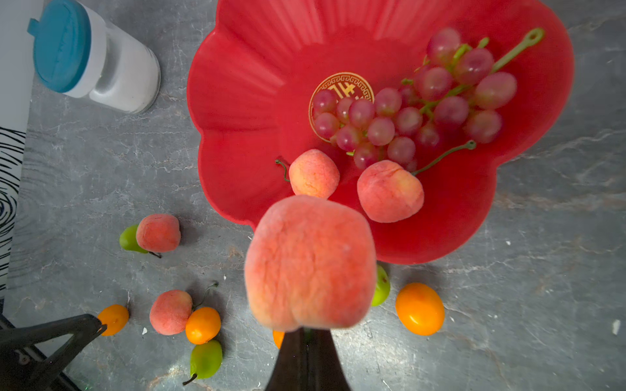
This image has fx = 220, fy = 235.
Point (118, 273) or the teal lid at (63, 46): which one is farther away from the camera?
Point (118, 273)
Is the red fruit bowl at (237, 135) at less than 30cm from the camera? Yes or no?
Yes
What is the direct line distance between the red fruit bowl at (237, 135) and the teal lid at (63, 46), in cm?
Roughly 18.6cm
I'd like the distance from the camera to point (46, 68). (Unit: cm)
Roughly 21.8cm
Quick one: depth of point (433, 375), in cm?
Roughly 17.2cm
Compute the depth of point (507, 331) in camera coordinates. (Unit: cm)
Roughly 15.7cm
